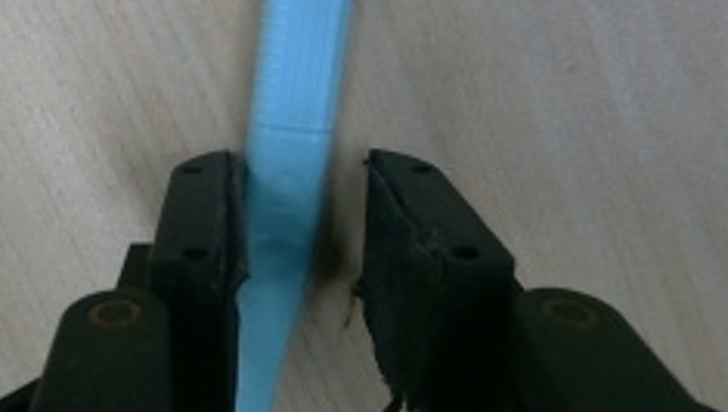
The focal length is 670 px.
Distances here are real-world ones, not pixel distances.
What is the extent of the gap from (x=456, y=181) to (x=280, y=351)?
0.04 m

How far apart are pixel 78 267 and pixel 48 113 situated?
0.083 ft

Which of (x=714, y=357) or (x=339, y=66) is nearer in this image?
(x=339, y=66)

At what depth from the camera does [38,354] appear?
0.10 meters

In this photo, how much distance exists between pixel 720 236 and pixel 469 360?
2.54 inches

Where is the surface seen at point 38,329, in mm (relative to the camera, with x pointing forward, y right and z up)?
(104, -53, -21)

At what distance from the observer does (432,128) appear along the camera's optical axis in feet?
0.35

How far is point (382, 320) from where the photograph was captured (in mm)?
87

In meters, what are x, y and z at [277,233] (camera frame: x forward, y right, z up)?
(0.090, -0.012, -0.004)

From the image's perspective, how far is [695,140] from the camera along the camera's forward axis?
4.48 inches

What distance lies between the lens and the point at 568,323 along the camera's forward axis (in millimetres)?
70

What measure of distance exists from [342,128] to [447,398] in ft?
0.15

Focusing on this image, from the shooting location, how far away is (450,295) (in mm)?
71

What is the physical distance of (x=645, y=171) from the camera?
11.4 cm

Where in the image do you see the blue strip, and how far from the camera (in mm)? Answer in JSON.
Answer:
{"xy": [298, 20], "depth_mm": 96}

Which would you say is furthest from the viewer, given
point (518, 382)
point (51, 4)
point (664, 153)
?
point (664, 153)

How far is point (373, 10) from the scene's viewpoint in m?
0.10

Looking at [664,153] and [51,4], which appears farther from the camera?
[664,153]
